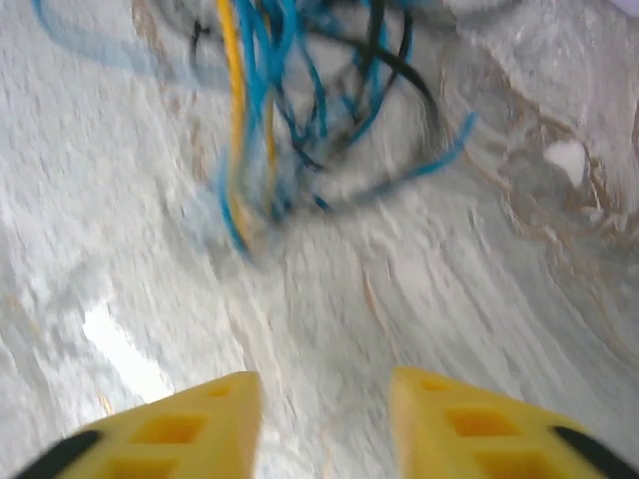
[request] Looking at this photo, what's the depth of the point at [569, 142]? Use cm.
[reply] 18.0 centimetres.
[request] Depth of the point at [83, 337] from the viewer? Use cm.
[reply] 16.0 centimetres.
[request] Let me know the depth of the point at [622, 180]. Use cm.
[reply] 17.8 centimetres.
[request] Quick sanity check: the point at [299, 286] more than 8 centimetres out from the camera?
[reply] Yes.
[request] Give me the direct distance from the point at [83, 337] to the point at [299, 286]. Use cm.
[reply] 9.2 centimetres.
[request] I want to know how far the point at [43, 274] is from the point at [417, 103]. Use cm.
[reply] 18.1 centimetres.
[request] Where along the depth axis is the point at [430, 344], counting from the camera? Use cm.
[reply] 16.4 centimetres.
